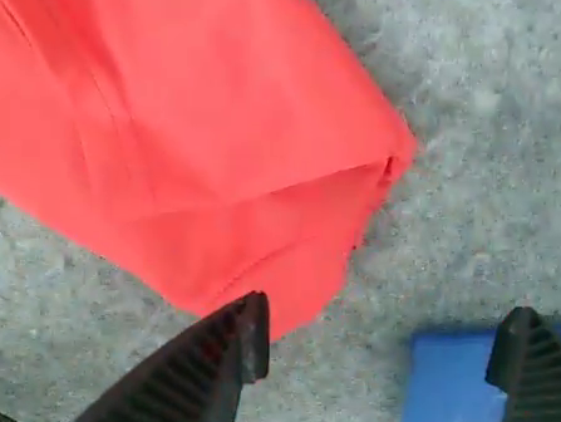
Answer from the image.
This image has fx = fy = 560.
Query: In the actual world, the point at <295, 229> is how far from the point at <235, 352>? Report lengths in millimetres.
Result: Around 101 mm
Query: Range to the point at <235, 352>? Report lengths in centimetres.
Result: Around 11.6 cm
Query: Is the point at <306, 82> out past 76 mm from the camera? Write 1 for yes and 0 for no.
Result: 1
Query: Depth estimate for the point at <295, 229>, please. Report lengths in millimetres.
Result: Around 213 mm
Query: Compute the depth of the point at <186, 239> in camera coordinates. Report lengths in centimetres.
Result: Around 21.6 cm
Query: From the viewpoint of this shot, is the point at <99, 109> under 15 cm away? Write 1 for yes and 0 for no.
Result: 0
